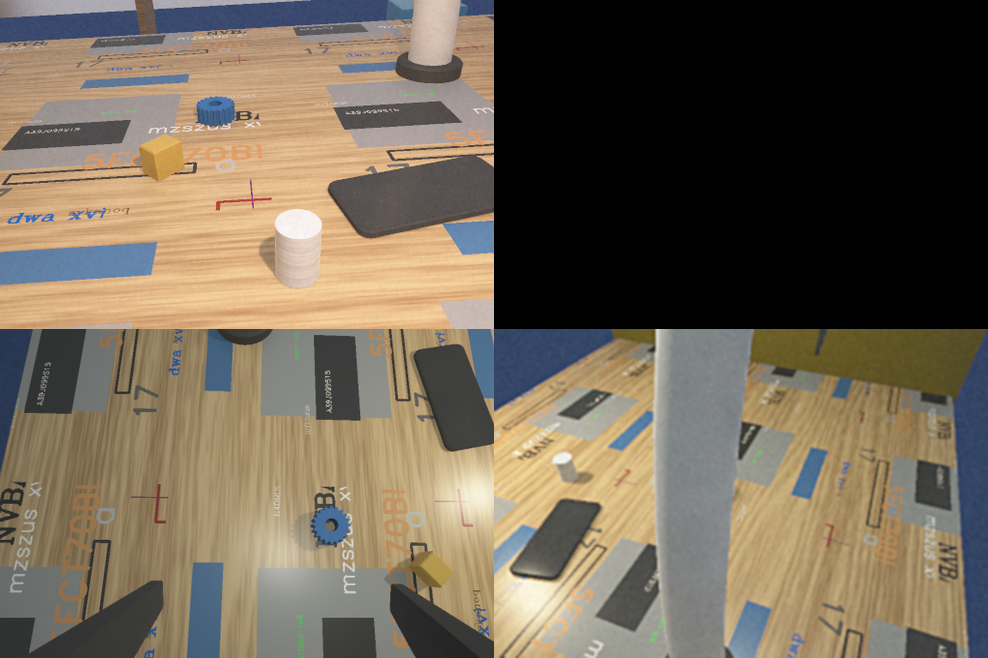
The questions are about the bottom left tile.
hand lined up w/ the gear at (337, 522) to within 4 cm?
no

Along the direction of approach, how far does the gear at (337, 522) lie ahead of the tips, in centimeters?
For the fingertips to be even with the gear at (337, 522), the arm must advance 24.8 cm.

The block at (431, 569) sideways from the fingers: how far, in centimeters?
The lateral move that lines the hand up with the block at (431, 569) is 17.7 cm to the right.

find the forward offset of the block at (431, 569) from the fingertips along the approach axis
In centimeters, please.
The fingertips would come level with the block at (431, 569) after a forward move of 22.0 cm.

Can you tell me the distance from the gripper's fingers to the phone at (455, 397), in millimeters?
Measured from the fingertips, the phone at (455, 397) is 437 mm away.

